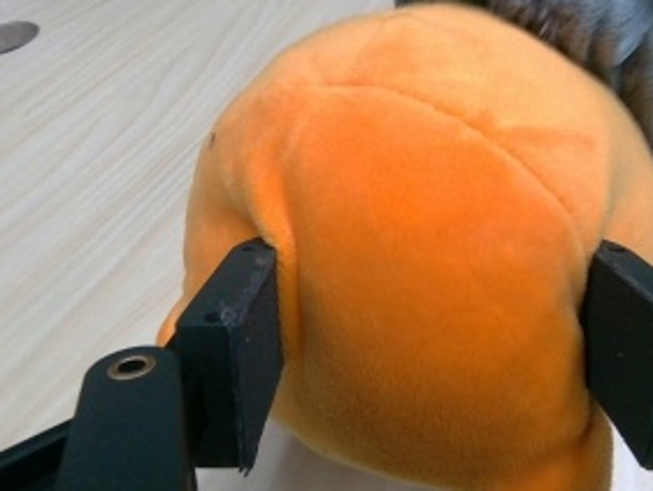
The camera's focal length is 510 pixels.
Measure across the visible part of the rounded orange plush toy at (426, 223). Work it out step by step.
Physical size ≈ 8.7 cm
Edge pixels: (369, 468), (477, 10)
Size in pixels = sqrt((477 - 369)^2 + (468 - 10)^2) = 471 px
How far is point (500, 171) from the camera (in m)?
0.081
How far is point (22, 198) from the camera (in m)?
0.247
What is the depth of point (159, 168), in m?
0.256
